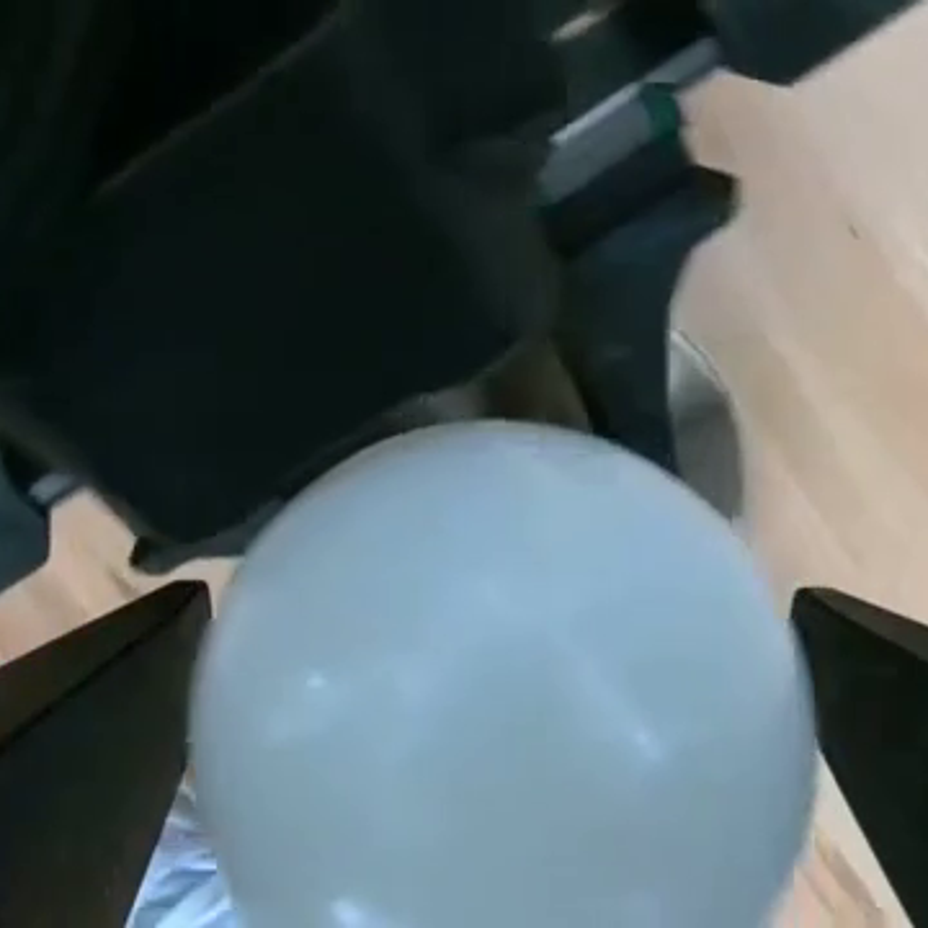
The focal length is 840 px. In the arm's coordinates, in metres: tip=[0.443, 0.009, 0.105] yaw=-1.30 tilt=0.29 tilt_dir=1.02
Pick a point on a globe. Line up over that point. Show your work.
Globe: at (498, 674)
Where the gripper would land: (509, 611)
Offset right in the picture ≈ 0.002 m
Offset up in the picture ≈ 0.005 m (measured parallel to the ground, though from here the point appears below the landing spot)
Picture right, in the arm's axes = (cos(yaw), sin(yaw)) = (cos(-1.30), sin(-1.30)) = (0.267, -0.964)
Picture up, in the arm's axes = (-sin(yaw), cos(yaw)) = (0.964, 0.267)
Move = offset right * picture right + offset up * picture up = 0.002 * (0.267, -0.964) + 0.005 * (0.964, 0.267) = (0.005, -0.001) m
Goal = tip + move = (0.443, 0.009) + (0.005, -0.001) = (0.448, 0.008) m
Length of the move = sqrt(0.005^2 + (-0.001)^2) = 0.005 m
Lined up to begin with (within 0.02 m)? 0.005 < 0.02, so yes
